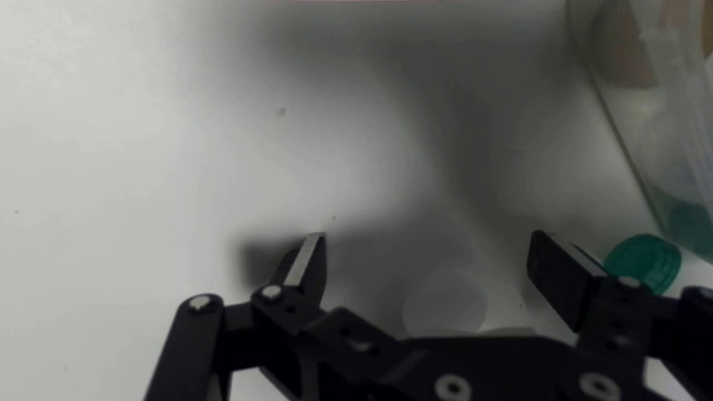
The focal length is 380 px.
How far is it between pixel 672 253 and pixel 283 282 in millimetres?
197

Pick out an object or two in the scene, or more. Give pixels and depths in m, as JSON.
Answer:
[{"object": "faint pale disc", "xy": [446, 303], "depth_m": 0.179}]

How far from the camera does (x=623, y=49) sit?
0.134 metres

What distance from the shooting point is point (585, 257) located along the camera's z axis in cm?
13.0

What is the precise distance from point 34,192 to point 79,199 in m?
0.012

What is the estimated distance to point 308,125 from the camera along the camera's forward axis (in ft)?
0.437

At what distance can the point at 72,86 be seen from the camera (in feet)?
0.370

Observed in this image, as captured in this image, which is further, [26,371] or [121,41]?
[26,371]

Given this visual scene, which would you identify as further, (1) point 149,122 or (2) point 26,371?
(2) point 26,371

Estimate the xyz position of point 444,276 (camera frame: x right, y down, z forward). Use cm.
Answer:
(4.3, 3.5, 17.3)

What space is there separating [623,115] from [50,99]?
0.209 metres

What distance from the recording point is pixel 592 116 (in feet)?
0.522

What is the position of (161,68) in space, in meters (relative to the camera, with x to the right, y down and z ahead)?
(-0.058, -0.040, 0.116)

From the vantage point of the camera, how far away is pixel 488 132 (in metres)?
0.151

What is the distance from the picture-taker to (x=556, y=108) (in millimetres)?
153

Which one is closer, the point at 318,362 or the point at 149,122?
the point at 318,362

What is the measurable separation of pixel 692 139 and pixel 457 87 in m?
0.076

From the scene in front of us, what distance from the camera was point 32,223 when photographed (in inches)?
4.92
